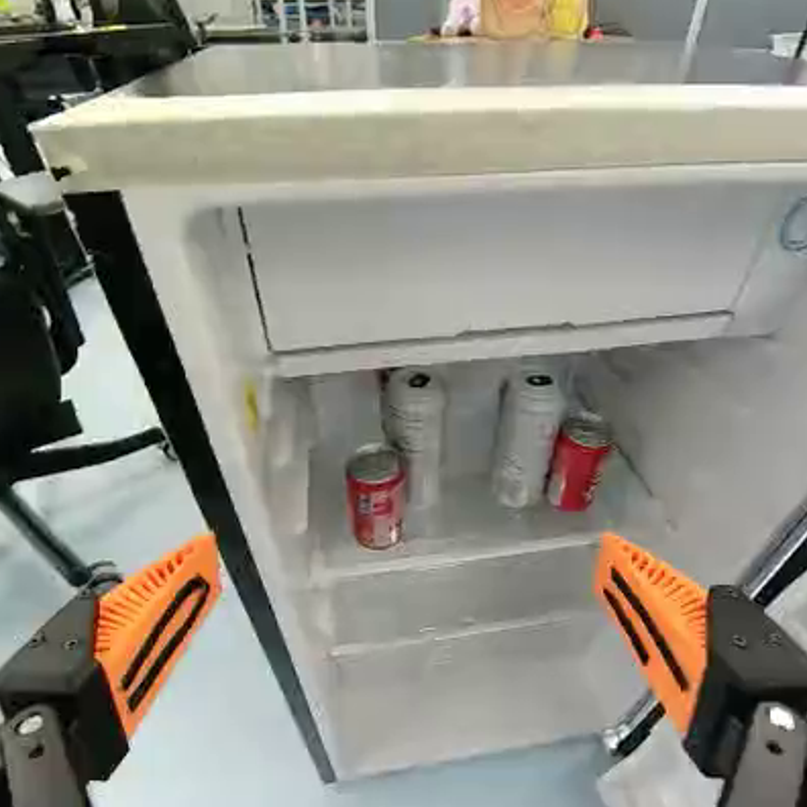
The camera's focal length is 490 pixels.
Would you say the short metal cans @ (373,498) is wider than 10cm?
nope

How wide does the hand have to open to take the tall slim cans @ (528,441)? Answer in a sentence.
I'd say 5.3cm.

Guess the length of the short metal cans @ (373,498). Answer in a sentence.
That's around 11.1cm.

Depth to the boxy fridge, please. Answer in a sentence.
The boxy fridge sits about 17.8cm away.

